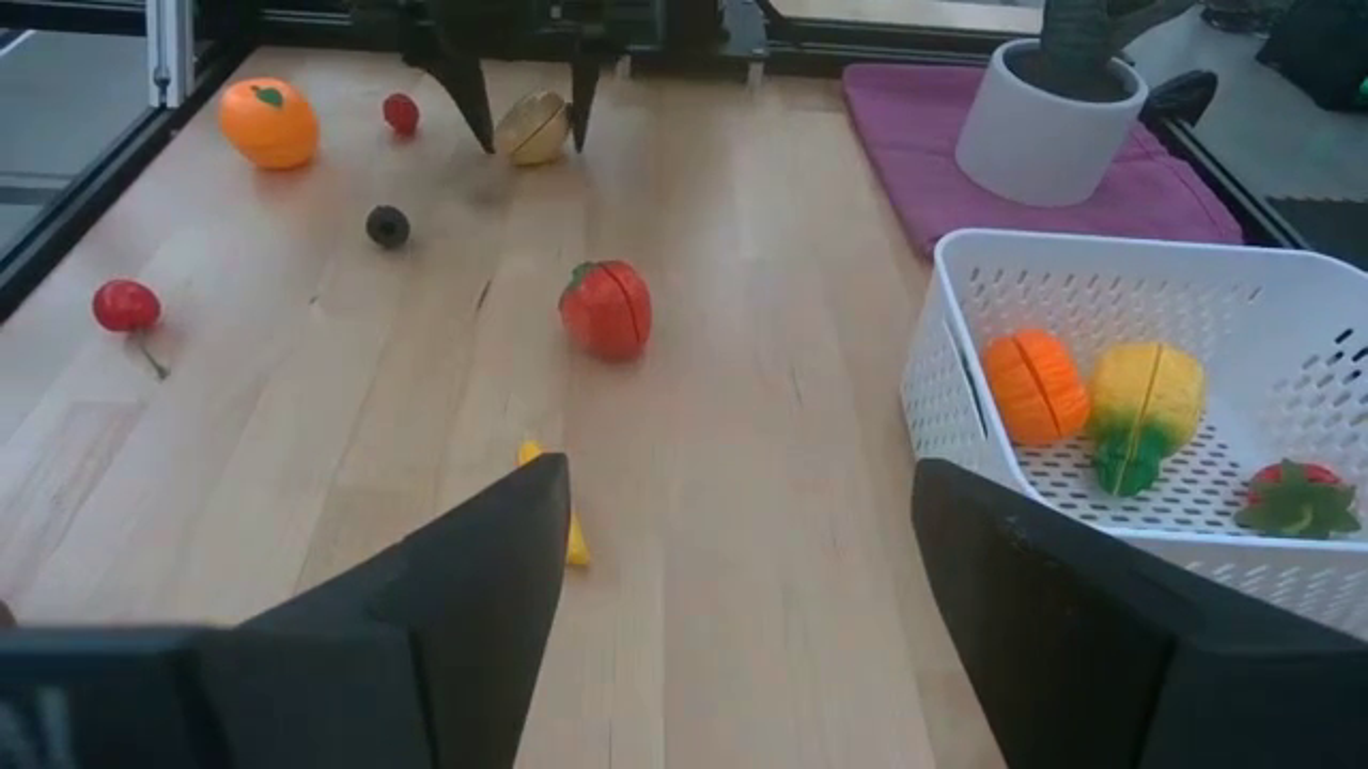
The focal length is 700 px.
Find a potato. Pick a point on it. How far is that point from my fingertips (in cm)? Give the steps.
Where the fingertips would meet: pixel (748, 499), depth: about 10.9 cm
Potato: pixel (537, 127), depth: about 44.6 cm
Forward = object depth - fingertip depth = 44.6 - 10.9 = 33.7 cm
Right of the fingertips: about -10.3 cm
Down from the fingertips: about -18.2 cm
Straight-line distance = sqrt(forward^2 + right^2 + down^2) = sqrt(33.7^2 + (-10.3)^2 + (-18.2)^2) = 39.7 cm
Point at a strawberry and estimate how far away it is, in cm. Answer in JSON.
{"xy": [1292, 498], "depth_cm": 29.6}
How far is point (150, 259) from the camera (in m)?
0.381
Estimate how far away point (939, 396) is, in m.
0.295
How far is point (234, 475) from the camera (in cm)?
29.6
